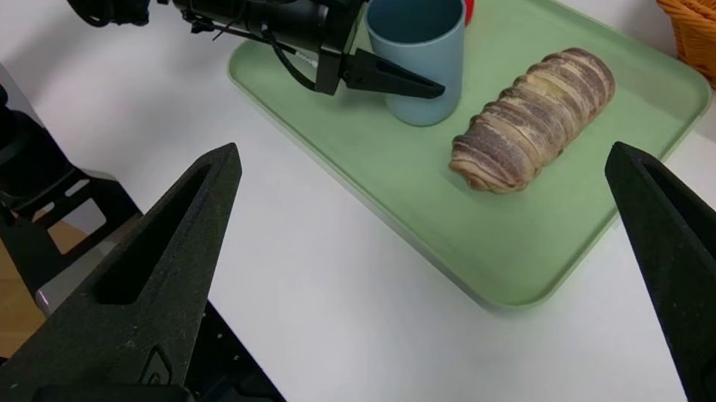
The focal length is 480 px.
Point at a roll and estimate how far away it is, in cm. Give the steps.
Position in the image: (532, 120)
Edge pixels: (467, 183), (599, 58)
Apparent span = sqrt((599 - 467)^2 + (183 - 58)^2) = 182 px
Actual span: about 14.9 cm
Depth = focal length * actual span / apparent span = 480 * 14.9 / 182 = 39.3 cm
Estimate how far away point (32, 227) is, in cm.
57.1
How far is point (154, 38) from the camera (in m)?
0.541
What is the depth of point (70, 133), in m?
0.491
